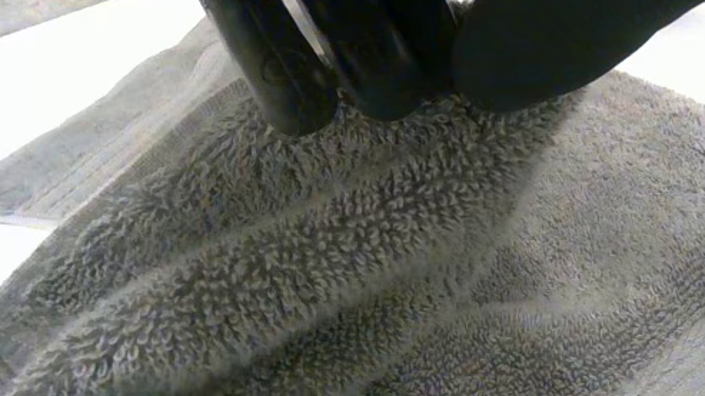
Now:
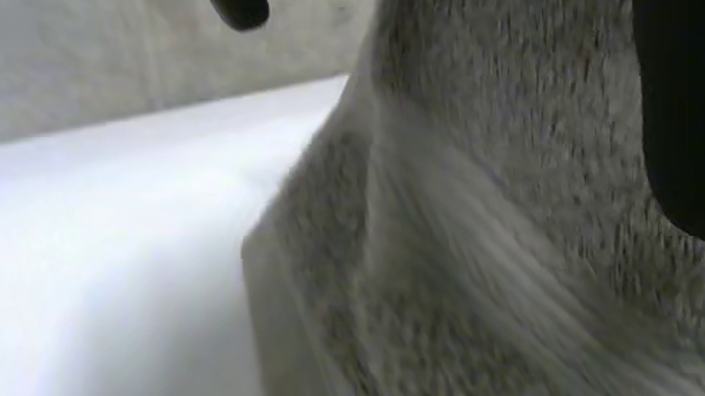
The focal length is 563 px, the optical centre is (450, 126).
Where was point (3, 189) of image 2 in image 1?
[69, 49]
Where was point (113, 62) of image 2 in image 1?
out of view
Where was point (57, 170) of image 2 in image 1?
[98, 34]
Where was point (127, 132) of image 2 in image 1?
[135, 3]
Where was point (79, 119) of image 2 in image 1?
out of view
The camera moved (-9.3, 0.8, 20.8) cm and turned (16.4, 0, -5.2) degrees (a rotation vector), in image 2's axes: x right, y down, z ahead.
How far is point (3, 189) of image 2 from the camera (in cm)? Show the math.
In image 1: (69, 49)
Lens distortion: small
Without the rotation = (69, 49) rotated by (-16.4, 0, 5.2) degrees = (73, 177)
Parallax in x = 73 - 3 = 70 px
Pixels from centre = 73 - 450 = -377 px
Depth = (focal length × move right - pixels from centre × move ahead) / parallax = (563 × (-9.3) - (-377) × 20.8) / 70 = (-5235.9 - (-7841.6)) / 70 = 2605.7 / 70 = 37.2 cm
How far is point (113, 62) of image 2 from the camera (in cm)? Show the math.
In image 1: out of view, so can't triangulate
Depth ≈ 52.9 cm
